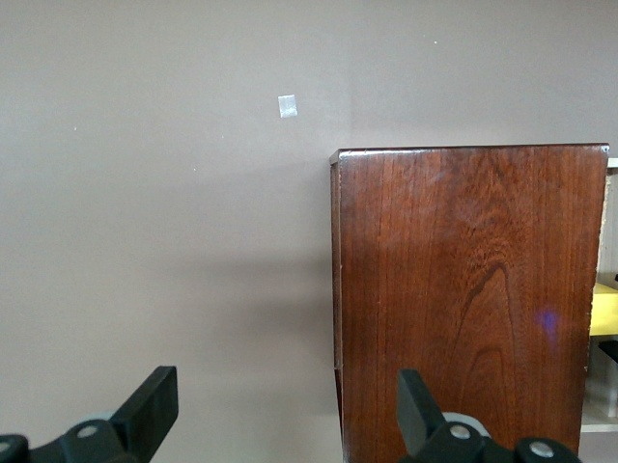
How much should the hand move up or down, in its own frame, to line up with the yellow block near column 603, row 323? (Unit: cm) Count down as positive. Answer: 5.9
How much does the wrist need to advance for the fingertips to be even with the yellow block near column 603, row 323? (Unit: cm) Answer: 25.1
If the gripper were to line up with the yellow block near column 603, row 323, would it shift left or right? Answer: right
